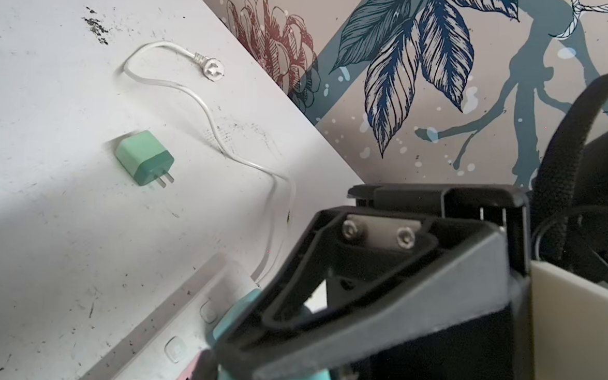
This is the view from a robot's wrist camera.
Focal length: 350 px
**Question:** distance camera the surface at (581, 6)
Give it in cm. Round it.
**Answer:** 51 centimetres

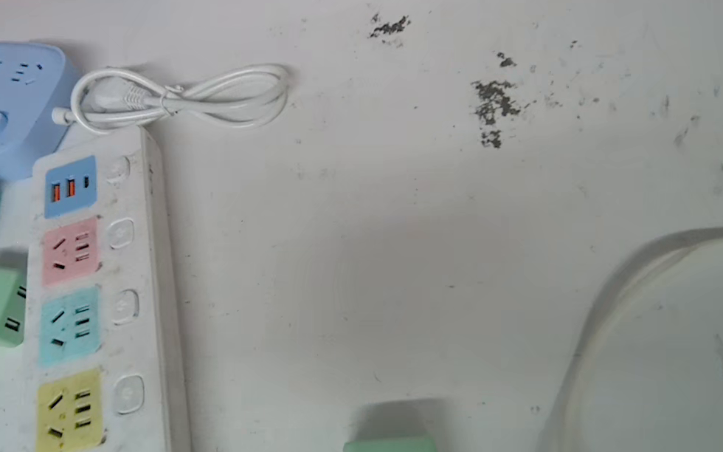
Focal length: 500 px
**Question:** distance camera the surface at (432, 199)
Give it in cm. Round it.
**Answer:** 29 centimetres

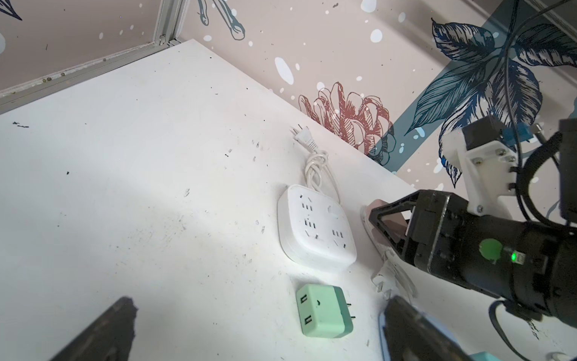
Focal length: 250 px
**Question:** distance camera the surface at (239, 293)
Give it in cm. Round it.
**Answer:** 25 centimetres

